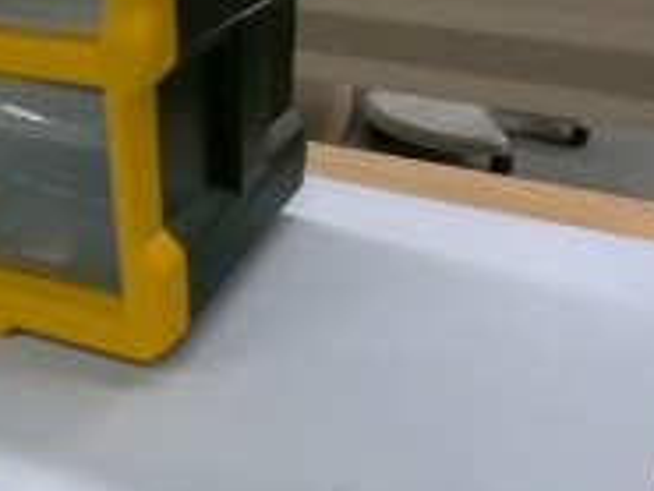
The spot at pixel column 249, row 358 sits 293 mm from the camera.
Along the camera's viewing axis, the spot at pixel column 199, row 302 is 288 mm out.
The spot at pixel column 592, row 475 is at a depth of 250 mm.
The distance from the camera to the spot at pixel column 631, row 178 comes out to 1934 mm.
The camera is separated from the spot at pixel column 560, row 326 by 325 mm.
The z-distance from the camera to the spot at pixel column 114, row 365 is 285 mm.
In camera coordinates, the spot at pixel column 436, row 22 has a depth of 1377 mm.
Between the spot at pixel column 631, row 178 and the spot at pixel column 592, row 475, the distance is 1816 mm.
